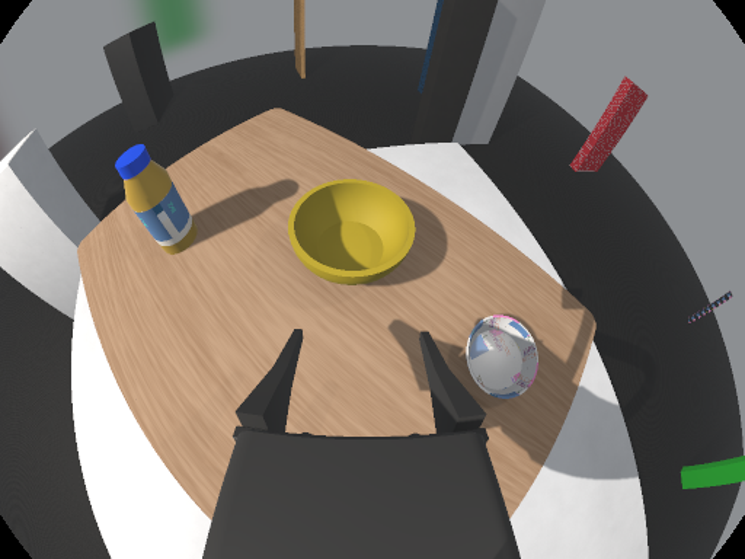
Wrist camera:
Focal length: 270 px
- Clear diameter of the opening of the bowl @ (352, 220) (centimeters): 9
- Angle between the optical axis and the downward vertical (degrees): 29
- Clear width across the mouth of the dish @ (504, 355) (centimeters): 7
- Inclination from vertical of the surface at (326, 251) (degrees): 89
